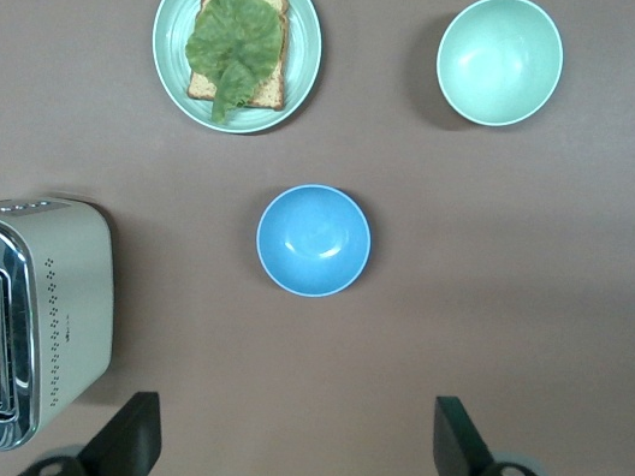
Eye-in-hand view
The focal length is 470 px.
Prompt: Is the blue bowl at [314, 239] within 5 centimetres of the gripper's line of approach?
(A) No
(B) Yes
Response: B

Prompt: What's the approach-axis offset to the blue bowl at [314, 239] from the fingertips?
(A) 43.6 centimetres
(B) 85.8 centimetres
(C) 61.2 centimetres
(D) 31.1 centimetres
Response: A

